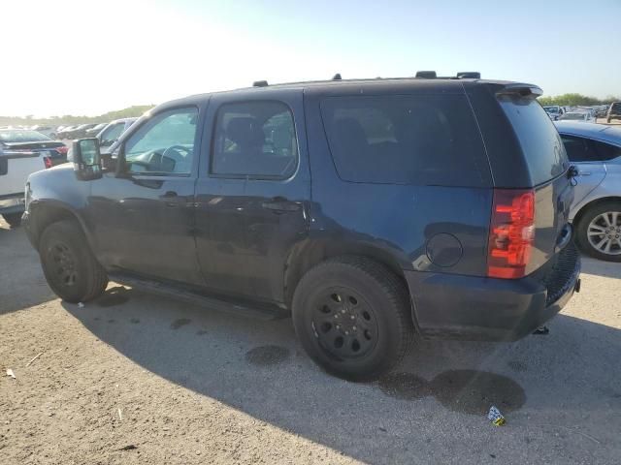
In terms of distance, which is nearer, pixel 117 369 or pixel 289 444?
pixel 289 444

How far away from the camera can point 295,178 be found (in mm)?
3006

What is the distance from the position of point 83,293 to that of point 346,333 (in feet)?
9.03

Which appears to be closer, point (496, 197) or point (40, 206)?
point (496, 197)

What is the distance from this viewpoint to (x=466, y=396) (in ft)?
9.50

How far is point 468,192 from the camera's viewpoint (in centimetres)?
250

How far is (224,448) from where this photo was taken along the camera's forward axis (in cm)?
250

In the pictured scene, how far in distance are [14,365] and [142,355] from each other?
0.91 m

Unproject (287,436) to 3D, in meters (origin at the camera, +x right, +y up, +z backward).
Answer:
(-0.13, -1.13, -2.58)

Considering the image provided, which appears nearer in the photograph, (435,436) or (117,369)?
(435,436)

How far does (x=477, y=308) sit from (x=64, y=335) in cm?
328

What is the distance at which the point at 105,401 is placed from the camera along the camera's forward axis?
9.68ft

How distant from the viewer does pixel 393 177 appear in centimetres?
271

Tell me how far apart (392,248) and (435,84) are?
0.97m

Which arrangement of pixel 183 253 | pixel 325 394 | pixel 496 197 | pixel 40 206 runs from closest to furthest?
pixel 496 197 → pixel 325 394 → pixel 183 253 → pixel 40 206

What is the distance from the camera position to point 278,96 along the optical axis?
3.17 meters

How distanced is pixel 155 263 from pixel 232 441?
177 centimetres

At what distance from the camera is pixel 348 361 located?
305 centimetres

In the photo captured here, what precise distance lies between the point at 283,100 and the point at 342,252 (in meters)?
1.10

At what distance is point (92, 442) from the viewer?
8.46ft

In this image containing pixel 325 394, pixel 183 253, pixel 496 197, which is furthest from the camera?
pixel 183 253

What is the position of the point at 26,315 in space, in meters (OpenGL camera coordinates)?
(-2.64, -0.77, -4.34)

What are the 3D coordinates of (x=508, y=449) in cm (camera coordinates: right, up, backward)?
(103, -112, -241)
